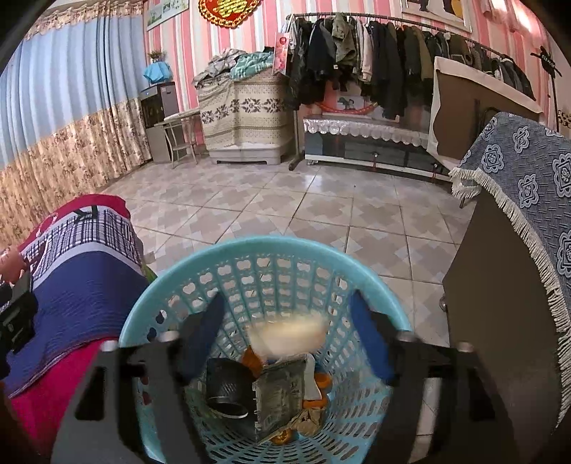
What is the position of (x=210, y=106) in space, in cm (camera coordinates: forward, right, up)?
(164.2, -67.8, 113.6)

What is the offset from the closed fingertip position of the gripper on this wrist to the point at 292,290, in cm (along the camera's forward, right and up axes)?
(14.1, 0.6, -3.4)

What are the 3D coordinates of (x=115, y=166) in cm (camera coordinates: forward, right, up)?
(201.8, -211.9, 84.5)

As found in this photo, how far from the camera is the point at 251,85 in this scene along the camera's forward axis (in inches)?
56.76

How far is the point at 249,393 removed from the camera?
22.7cm

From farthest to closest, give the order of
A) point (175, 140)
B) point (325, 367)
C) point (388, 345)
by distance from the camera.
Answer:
point (175, 140)
point (325, 367)
point (388, 345)

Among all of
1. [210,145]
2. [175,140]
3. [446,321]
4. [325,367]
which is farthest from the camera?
[175,140]

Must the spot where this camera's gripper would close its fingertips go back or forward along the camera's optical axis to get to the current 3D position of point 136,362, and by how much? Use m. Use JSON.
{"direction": "back", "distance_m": 0.075}

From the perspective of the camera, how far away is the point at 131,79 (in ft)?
5.628

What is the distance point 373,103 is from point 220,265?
2.003 meters

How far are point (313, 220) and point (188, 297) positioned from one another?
38.58 inches

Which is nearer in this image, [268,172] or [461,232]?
[461,232]

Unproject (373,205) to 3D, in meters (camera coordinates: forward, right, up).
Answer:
(1.257, 0.528, 0.178)

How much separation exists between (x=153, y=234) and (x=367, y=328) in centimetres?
134.2

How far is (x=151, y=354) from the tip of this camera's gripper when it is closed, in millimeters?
86

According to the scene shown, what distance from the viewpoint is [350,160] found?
1678mm

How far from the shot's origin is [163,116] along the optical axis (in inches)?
80.41

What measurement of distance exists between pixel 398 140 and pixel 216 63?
162.3 cm

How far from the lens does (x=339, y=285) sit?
0.224 metres

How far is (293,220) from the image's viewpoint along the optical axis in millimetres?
1161

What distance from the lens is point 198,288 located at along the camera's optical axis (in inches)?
9.08

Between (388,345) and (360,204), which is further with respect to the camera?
(360,204)

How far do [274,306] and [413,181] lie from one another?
5.526 ft

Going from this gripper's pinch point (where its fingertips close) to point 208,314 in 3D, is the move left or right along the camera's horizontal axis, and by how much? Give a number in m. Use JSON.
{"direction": "left", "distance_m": 0.037}

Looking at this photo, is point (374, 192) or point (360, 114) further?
point (360, 114)

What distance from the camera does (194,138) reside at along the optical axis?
2.258 m

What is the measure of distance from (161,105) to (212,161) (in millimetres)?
1051
